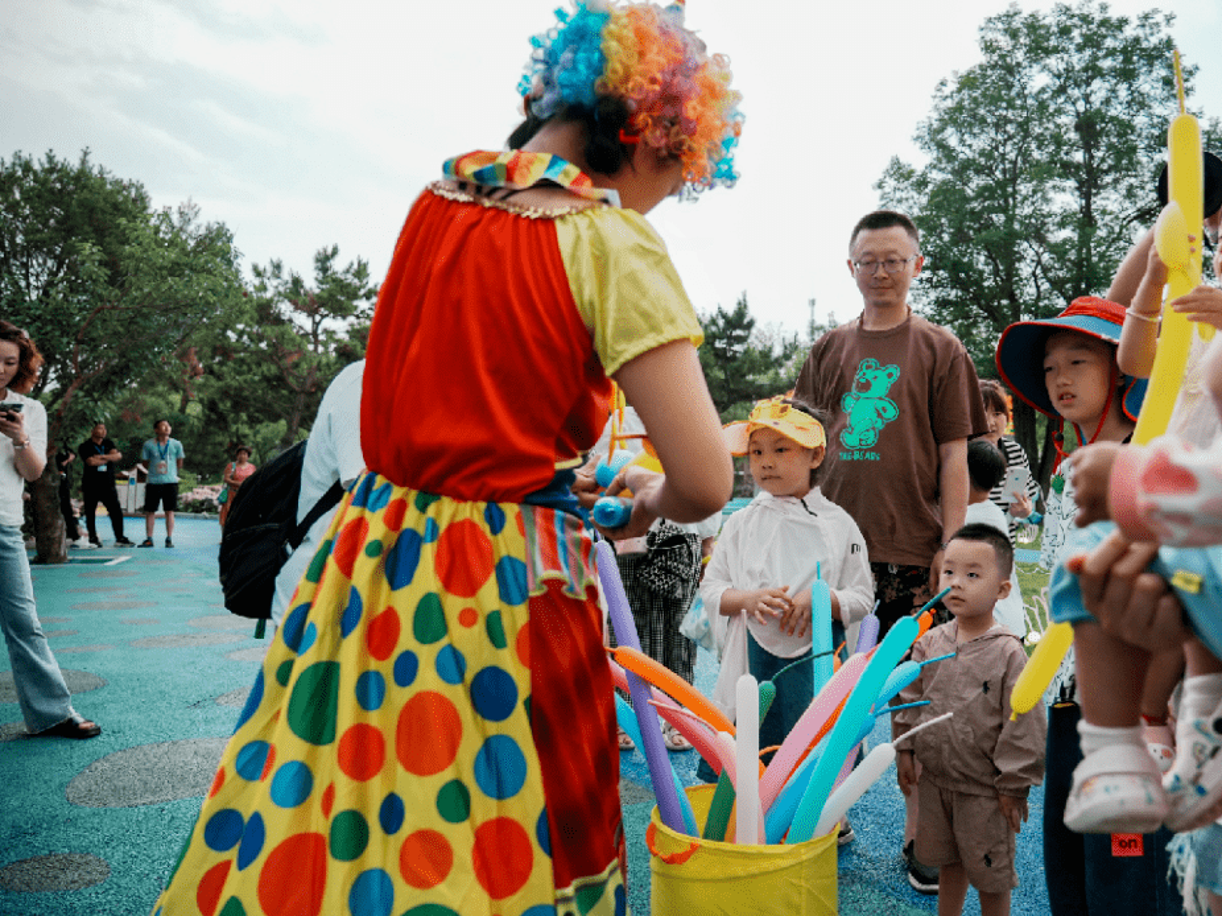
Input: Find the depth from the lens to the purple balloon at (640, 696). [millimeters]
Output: 1871 mm.
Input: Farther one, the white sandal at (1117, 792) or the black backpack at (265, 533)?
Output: The black backpack.
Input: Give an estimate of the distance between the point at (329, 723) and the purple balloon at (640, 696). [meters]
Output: 0.636 m.
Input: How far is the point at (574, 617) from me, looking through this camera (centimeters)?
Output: 143.4 cm.
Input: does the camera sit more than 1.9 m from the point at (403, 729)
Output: No.
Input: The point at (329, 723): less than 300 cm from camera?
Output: Yes.
